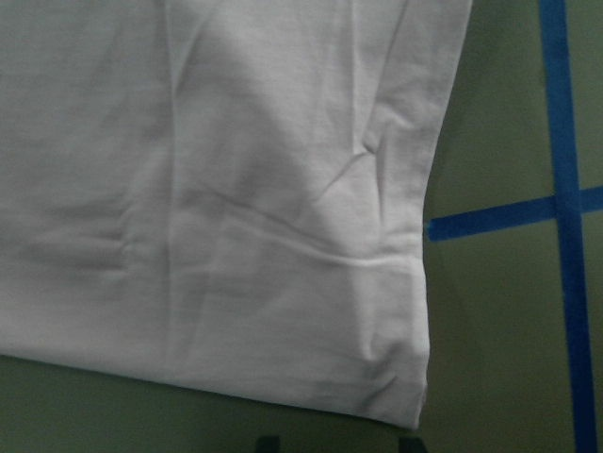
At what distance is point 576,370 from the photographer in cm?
18.9

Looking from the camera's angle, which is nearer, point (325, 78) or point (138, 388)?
point (325, 78)

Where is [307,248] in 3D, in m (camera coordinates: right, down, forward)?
(0.002, 0.010, 0.177)

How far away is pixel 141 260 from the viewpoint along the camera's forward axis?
0.186 meters

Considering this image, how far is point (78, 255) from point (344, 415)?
0.136 m

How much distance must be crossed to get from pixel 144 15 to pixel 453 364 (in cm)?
19.2

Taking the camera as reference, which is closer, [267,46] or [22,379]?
[267,46]

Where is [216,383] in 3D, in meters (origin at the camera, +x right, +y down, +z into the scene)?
(-0.038, 0.070, 0.192)

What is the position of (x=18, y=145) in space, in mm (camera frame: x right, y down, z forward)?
(-119, -33, 181)

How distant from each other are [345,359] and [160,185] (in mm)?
106

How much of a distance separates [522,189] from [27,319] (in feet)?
0.716

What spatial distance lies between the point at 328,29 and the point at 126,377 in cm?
17.1

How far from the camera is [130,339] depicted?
19.0cm

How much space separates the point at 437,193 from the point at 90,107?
5.74 inches

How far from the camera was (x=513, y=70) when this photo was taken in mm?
171

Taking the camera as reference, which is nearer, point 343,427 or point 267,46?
point 267,46

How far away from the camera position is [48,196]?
0.605 feet

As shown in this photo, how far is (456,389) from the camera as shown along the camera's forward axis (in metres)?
0.191

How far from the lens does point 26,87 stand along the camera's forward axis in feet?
0.581

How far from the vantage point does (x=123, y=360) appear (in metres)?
0.192

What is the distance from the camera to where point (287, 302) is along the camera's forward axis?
0.181 m
